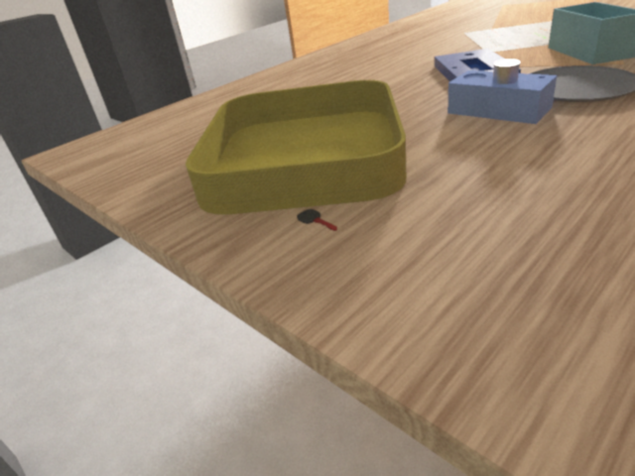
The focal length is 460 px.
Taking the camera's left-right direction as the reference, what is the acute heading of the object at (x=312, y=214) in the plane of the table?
48 degrees.

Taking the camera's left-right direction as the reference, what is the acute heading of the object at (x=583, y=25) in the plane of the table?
83 degrees.

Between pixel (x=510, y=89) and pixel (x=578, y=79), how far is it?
8 inches.

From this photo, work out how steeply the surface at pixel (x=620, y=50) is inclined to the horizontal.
90 degrees.

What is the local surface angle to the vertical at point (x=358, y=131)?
90 degrees.

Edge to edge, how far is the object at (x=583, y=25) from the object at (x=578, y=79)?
2 inches.

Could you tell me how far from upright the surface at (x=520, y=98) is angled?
0 degrees.

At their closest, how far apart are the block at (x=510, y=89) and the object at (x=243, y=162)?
3 inches.

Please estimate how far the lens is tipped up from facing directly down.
56 degrees.

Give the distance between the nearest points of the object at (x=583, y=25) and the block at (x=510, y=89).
9 inches.

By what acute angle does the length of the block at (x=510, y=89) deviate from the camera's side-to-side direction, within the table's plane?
40 degrees.

